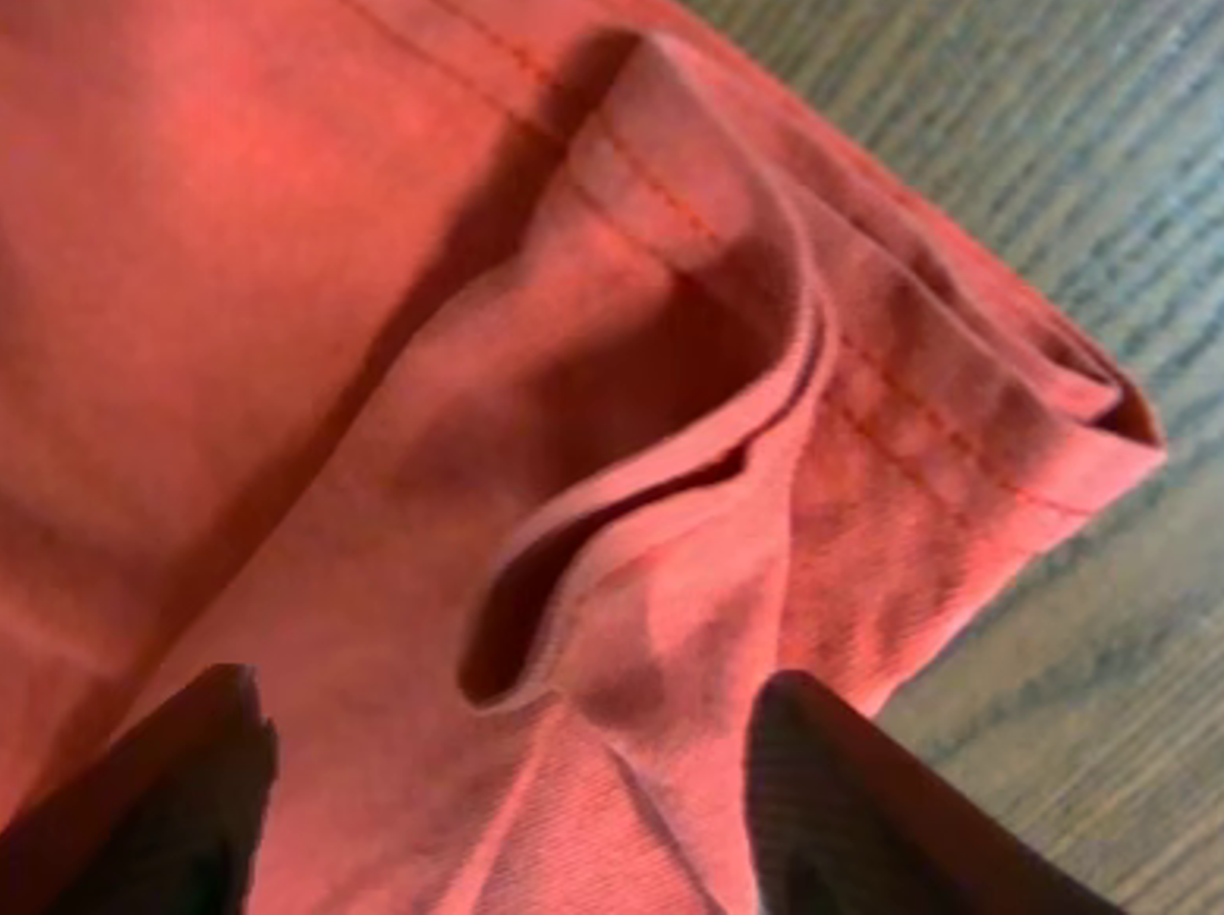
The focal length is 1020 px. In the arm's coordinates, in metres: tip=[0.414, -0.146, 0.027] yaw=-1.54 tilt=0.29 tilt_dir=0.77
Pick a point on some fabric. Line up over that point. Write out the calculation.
Fabric: at (193, 275)
Spot straight below the gripper: (538, 618)
Error right in the picture ~ -0.046 m
Error up in the picture ~ 0.034 m
Picture right, in the arm's axes = (cos(yaw), sin(yaw)) = (cos(-1.54), sin(-1.54)) = (0.031, -1.000)
Picture up, in the arm's axes = (-sin(yaw), cos(yaw)) = (1.000, 0.031)
Move = error right * picture right + error up * picture up = -0.046 * (0.031, -1.000) + 0.034 * (1.000, 0.031) = (0.033, 0.047) m
New position = tip + move = (0.414, -0.146) + (0.033, 0.047) = (0.447, -0.099) m
Length of the move = sqrt(0.033**2 + 0.047**2) = 0.057 m
Lined up to begin with (within 0.02 m)? 0.057 >= 0.02, so no
